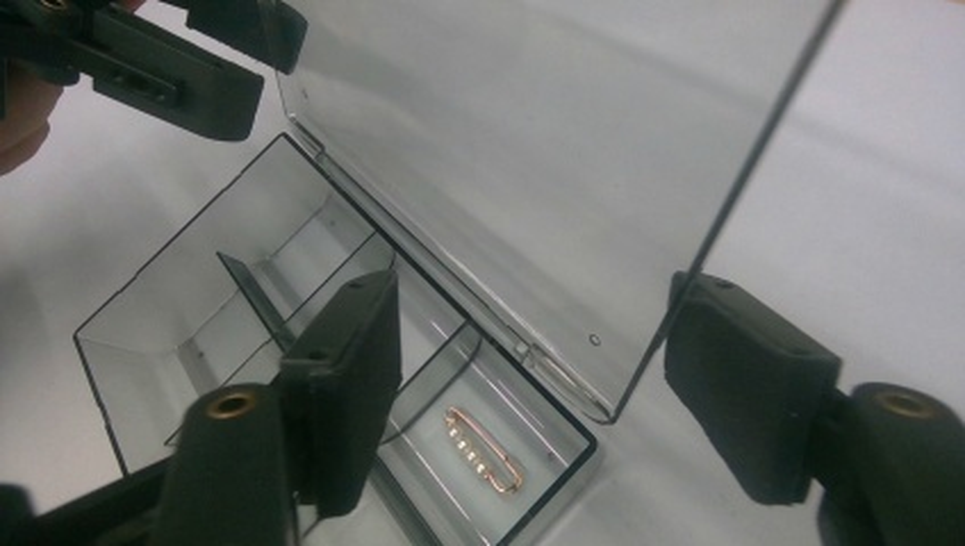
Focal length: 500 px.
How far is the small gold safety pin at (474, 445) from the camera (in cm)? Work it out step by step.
Real span ≈ 3.7 cm
Edges: (446, 417), (518, 490)
Span in pixels = √((518 - 446)² + (490 - 417)²) = 103 px
Distance from the camera = focal length · real span / span in pixels = 500 · 3.7 / 103 = 18.0 cm
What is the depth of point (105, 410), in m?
0.183
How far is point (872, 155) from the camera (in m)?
0.178
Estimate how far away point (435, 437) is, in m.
0.187
